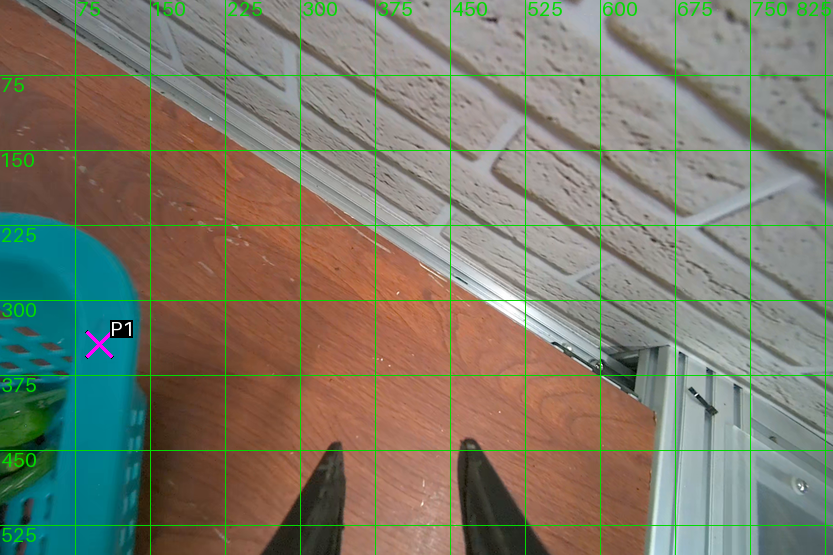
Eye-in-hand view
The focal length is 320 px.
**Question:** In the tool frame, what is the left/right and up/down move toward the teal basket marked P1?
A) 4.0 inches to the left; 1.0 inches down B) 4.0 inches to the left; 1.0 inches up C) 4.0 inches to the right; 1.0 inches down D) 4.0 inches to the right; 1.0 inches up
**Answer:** B)

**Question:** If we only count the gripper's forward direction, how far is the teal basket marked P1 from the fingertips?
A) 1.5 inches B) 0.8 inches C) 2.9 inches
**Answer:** B)

